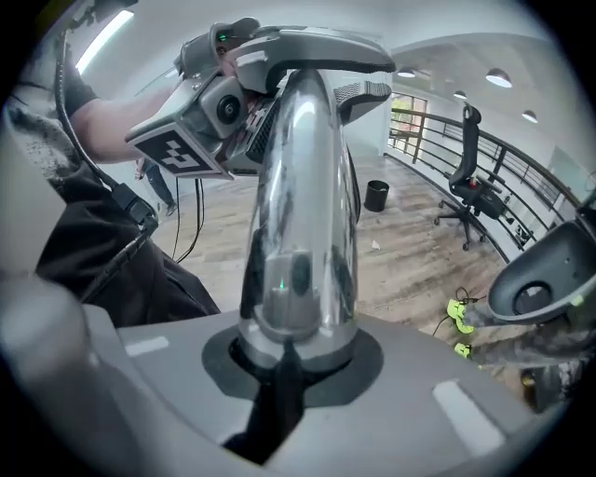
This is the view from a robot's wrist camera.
Could you check if the spot at column 424, row 204 is closer to the camera than 0.8 metres? Reply YES or NO.

NO.

How much distance lies between the spot at column 399, row 165 and the spot at column 391, row 136, point to point? Measure in metres. Round it.

0.9 metres.

I'm trying to figure out how much farther back the spot at column 391, row 136 is than the spot at column 414, row 170. Any idea? Measure in metres. Round it.

0.4 metres.

